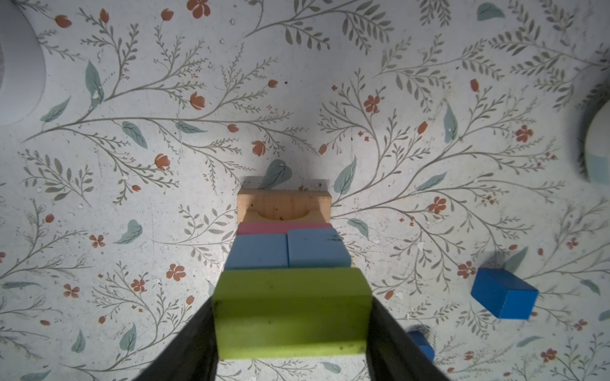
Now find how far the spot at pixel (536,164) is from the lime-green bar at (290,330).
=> ~10.0 inches
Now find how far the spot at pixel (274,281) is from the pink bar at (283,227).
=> ~2.0 inches
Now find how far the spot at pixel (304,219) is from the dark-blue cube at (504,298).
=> ~7.7 inches
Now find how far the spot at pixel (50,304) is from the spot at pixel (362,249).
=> ~11.3 inches
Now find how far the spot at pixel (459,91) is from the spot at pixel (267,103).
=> ~6.1 inches
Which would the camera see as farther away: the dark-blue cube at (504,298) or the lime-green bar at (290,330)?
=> the dark-blue cube
